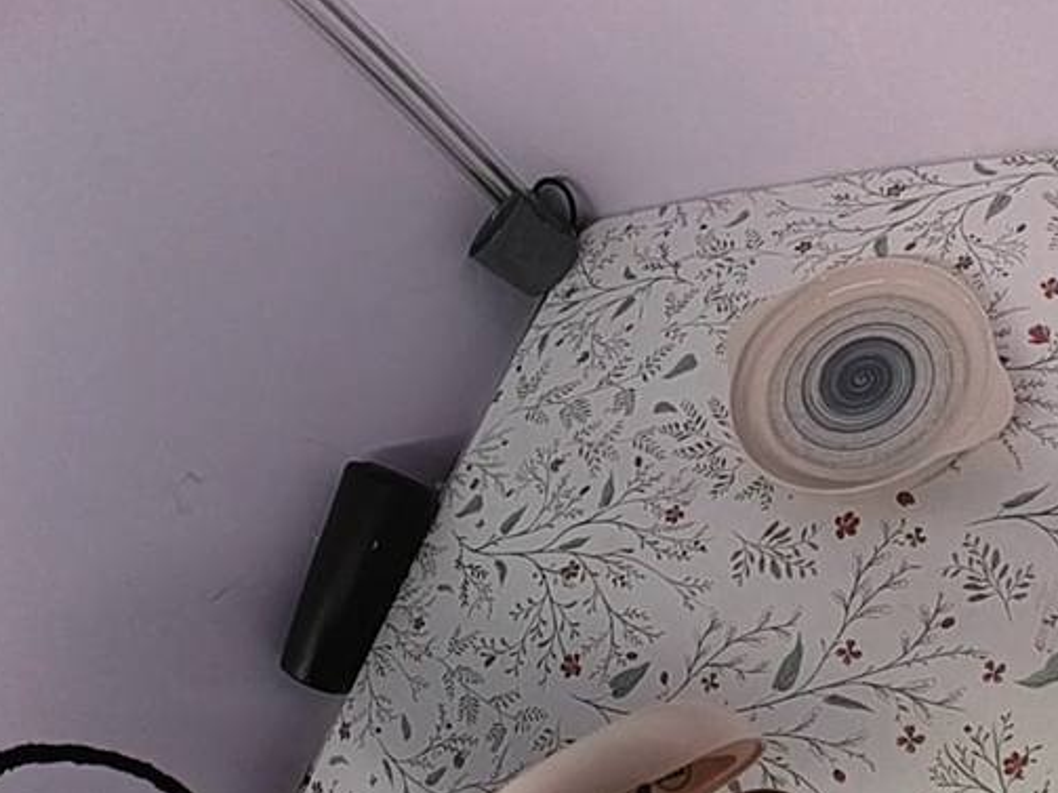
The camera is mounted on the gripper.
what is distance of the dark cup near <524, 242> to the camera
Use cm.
I'd say 72.8cm.
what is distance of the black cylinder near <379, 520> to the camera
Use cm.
I'd say 63.1cm.
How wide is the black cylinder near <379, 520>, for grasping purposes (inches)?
Close to 3.2in.
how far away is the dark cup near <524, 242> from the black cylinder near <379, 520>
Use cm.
That's roughly 32.4cm.
